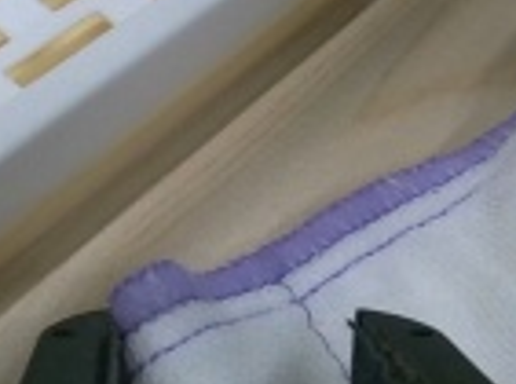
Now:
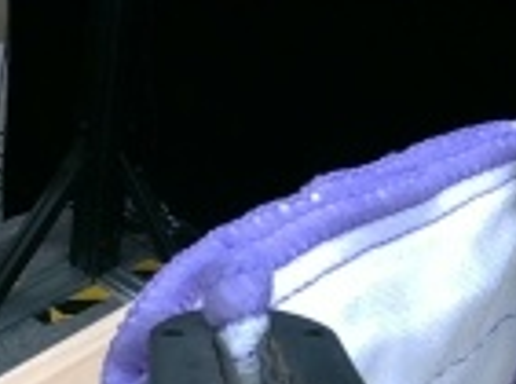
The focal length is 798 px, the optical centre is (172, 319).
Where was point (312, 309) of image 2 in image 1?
moved
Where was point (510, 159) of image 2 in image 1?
moved
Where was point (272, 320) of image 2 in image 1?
moved
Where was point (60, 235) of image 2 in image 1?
out of view
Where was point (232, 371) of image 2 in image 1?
moved
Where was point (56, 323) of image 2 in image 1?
out of view
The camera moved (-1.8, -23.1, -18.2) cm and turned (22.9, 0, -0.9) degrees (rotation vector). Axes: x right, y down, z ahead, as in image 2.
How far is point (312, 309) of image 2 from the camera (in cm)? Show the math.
In image 1: it moved, so can't triangulate
Depth by eye ≈ 12.1 cm
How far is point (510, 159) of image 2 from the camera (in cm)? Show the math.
In image 1: it moved, so can't triangulate
Depth by eye ≈ 15.2 cm
